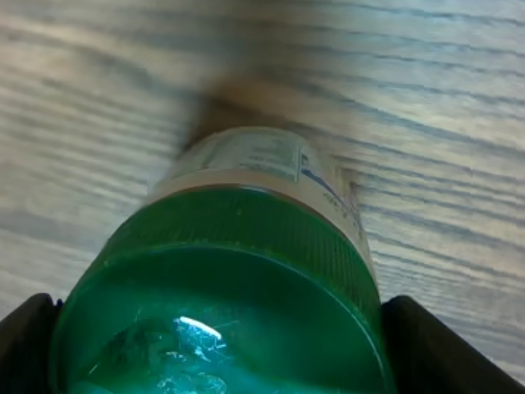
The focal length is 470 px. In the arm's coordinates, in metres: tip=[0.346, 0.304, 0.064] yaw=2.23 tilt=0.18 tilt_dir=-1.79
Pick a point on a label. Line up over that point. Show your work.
Label: pixel (254, 159)
Going straight down, the gripper lands at: (234, 321)
Offset right in the image ≈ 0.001 m
Offset up in the image ≈ 0.024 m
Image right, in the arm's axes = (cos(yaw), sin(yaw)) = (cos(2.23), sin(2.23)) = (-0.612, 0.790)
Image up, in the arm's axes = (-sin(yaw), cos(yaw)) = (-0.790, -0.612)
Move = offset right × image right + offset up × image up = 0.001 × (-0.612, 0.790) + 0.024 × (-0.790, -0.612) = (-0.020, -0.014) m
Target = tip + move = (0.346, 0.304) + (-0.020, -0.014) = (0.326, 0.290) m
Distance to move = √((-0.020)² + (-0.014)²) = 0.024 m
Already lined up (within 0.02 m)? 0.024 ≥ 0.02, so no
